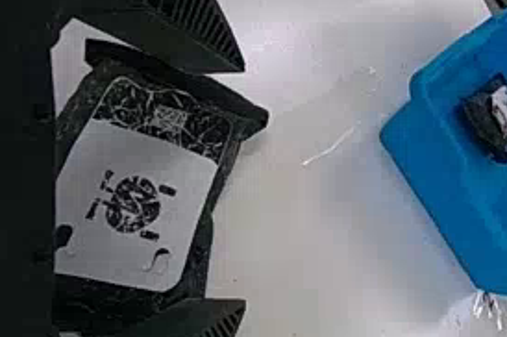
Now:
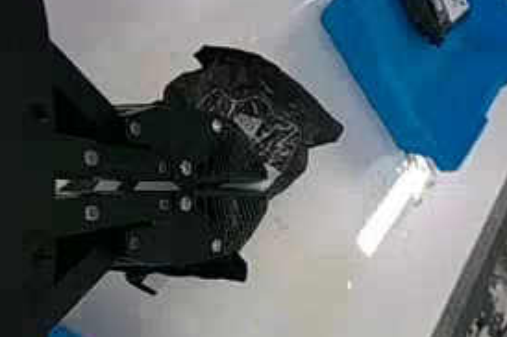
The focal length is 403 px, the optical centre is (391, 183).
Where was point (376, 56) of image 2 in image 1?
[458, 172]
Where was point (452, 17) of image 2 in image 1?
out of view
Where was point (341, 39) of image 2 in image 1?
[406, 157]
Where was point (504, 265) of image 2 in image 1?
out of view
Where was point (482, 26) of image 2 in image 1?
out of view
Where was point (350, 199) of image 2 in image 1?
out of view
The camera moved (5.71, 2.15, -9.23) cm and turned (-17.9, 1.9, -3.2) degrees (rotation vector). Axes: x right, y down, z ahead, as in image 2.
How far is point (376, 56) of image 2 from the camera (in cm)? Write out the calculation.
Match in image 1: (458, 172)
Lens distortion: small
Corrected for the turn = (458, 172) rotated by (17.9, -1.9, 3.2) degrees = (452, 45)
Disparity in x = 452 - 376 = 76 px
Pixels from centre = 452 - 391 = 61 px
Depth = (focal length · move right - pixels from centre · move ahead) / disparity = (403 · 5.71 - 61 · (-9.23)) / 76 = (2301.13 - (-563.03)) / 76 = 2864.16 / 76 = 37.7 cm
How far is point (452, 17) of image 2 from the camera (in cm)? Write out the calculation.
Match in image 1: out of view, so can't triangulate
Estimated depth ≈ 53.4 cm
